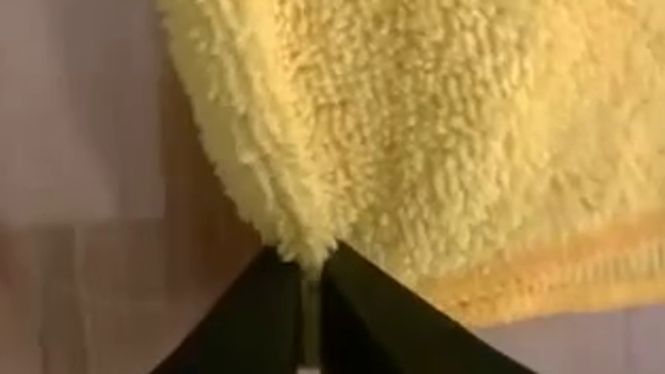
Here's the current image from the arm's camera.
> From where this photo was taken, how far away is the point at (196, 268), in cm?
Roughly 10.8 cm
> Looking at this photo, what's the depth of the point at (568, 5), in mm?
Roughly 116 mm
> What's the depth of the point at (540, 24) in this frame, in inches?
Roughly 4.5 in
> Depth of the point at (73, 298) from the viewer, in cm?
Roughly 10.3 cm
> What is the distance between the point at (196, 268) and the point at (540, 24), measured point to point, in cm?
Roughly 6.8 cm
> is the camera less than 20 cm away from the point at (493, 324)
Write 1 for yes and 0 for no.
1
